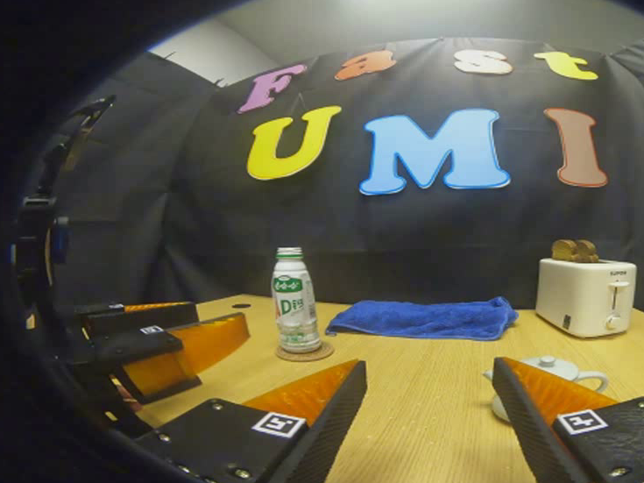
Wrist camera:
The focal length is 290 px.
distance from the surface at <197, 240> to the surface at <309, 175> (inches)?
21.0 inches.
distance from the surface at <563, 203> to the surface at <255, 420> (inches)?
27.9 inches.
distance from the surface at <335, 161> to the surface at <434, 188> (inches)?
11.8 inches.
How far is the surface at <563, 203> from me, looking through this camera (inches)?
17.9 inches.
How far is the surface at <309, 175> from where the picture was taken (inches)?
31.6 inches.
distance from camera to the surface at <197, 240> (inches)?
39.6 inches.
